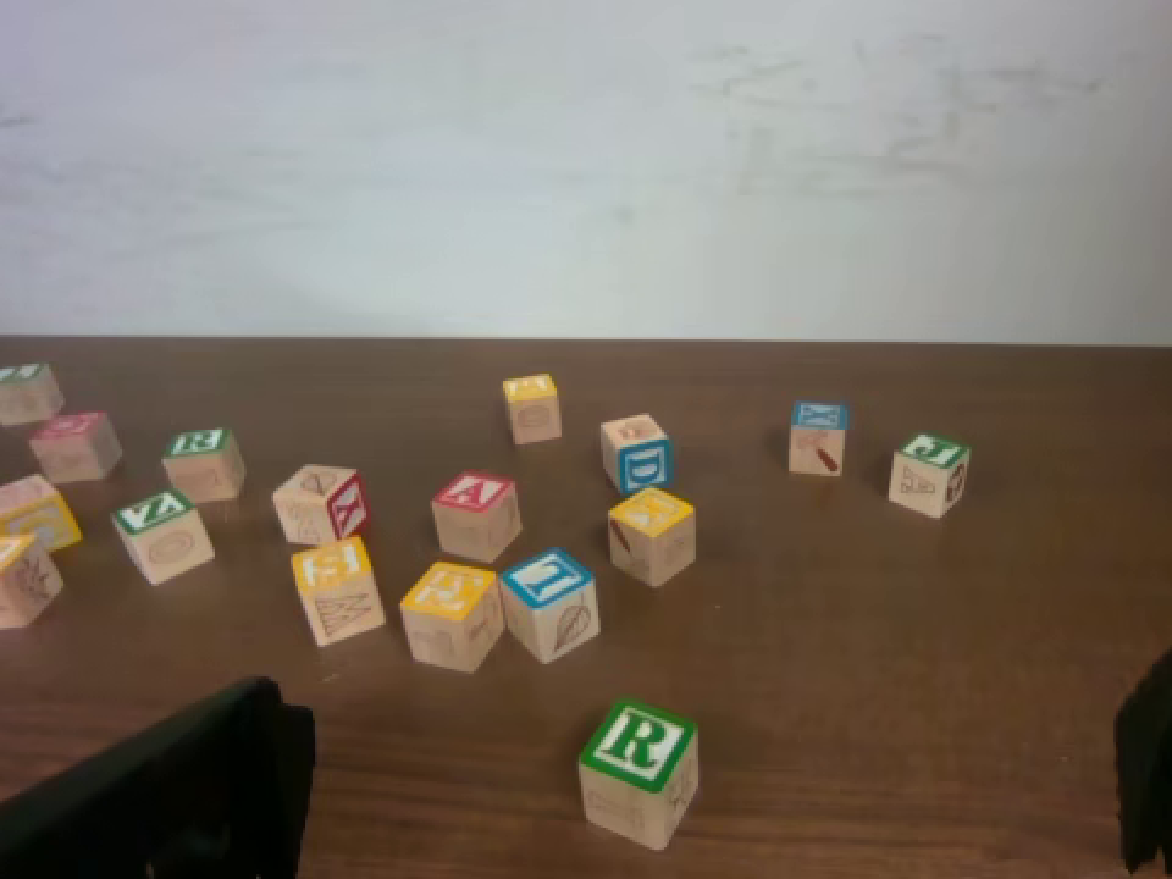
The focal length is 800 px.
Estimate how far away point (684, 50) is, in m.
0.53
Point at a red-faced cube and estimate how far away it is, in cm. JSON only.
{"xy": [323, 501], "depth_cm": 39.4}
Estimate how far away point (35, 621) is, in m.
0.36
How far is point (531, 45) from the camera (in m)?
0.54
